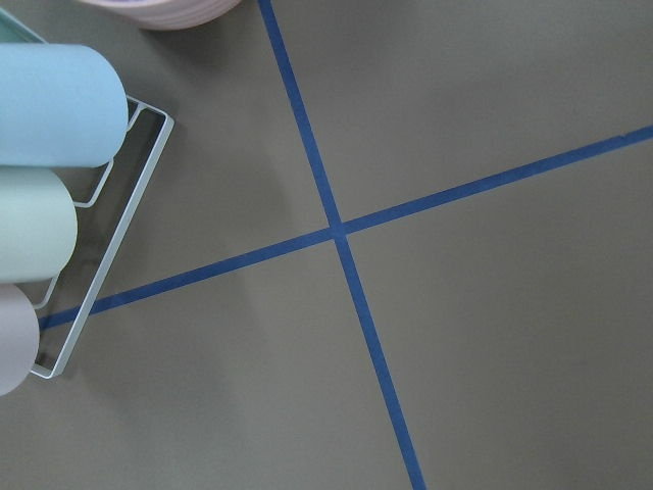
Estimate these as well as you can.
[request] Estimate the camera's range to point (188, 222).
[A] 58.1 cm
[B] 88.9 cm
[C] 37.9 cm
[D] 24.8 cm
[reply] C
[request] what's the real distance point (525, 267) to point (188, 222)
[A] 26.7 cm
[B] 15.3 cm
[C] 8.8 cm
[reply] A
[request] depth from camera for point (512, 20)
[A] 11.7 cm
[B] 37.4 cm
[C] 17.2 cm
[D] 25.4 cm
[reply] B
